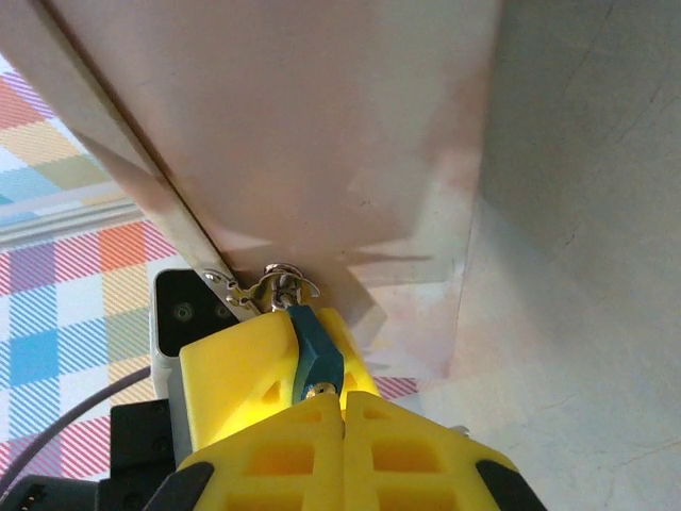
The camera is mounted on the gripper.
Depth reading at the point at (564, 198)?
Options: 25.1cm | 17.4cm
17.4cm
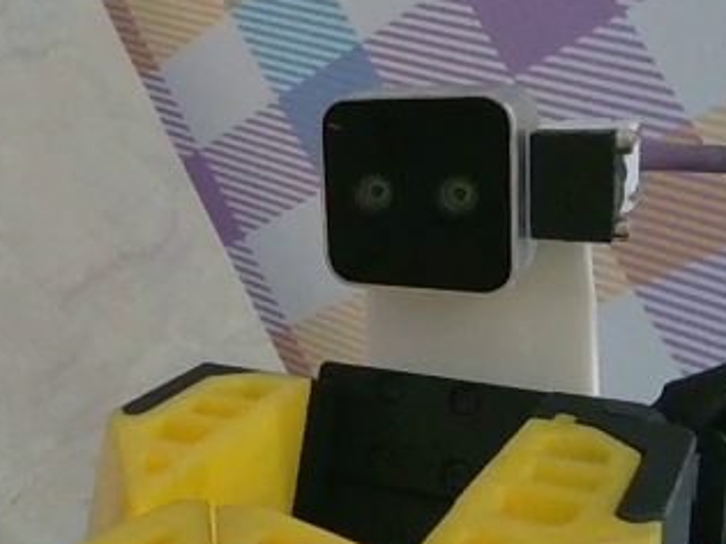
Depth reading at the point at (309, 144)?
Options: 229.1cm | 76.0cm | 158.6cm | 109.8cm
76.0cm
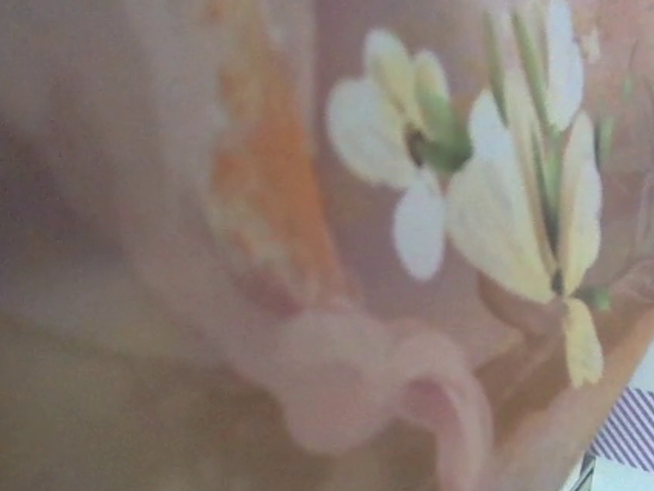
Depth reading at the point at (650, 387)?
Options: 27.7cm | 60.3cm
60.3cm
